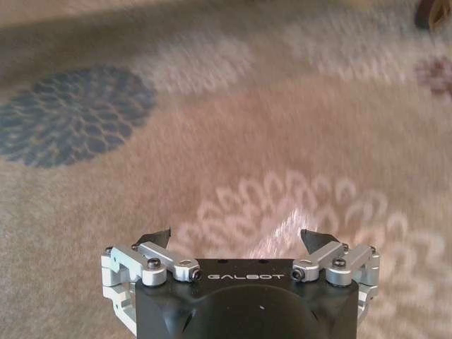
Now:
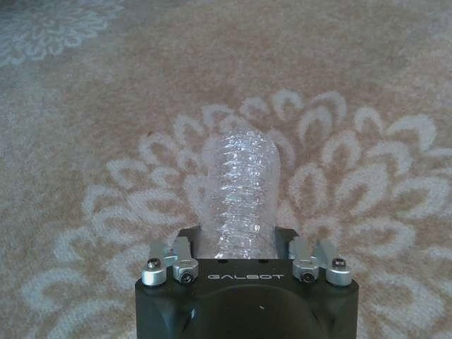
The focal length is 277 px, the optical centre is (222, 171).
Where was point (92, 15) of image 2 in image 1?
[227, 66]
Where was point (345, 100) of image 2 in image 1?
[388, 201]
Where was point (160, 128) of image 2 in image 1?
[256, 176]
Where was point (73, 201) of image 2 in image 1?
[192, 205]
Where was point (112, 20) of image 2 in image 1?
[240, 75]
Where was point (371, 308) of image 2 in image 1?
out of view
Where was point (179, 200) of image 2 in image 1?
[256, 230]
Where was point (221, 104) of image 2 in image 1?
[300, 173]
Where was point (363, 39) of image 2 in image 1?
[422, 157]
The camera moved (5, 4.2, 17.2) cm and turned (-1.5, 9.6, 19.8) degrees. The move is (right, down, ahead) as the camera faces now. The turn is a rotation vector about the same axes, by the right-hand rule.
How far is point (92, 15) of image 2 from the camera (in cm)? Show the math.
Same point in image 1: (227, 66)
Lens distortion: small
With the camera's turn undone = (227, 66) rotated by (1.5, -9.6, -19.8) degrees = (142, 68)
Parallax in y = 68 - 15 = 53 px
Pixels from centre = 68 - 171 = -103 px
Depth = (focal length * move down - pixels from centre * move ahead) / parallax = (277 * 4.2 - (-103) * 17.2) / 53 = (1163.4 - (-1771.6)) / 53 = 2935 / 53 = 55.4 cm
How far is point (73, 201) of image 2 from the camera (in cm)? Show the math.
Same point in image 1: (192, 205)
Lens distortion: small
With the camera's turn undone = (192, 205) rotated by (1.5, -9.6, -19.8) degrees = (157, 215)
Parallax in x = 157 - 73 = 84 px
Pixels from centre = 157 - 222 = -65 px
Depth = (focal length * move right - pixels from centre * move ahead) / parallax = (277 * 5 - (-65) * 17.2) / 84 = (1385 - (-1118)) / 84 = 2503 / 84 = 29.8 cm
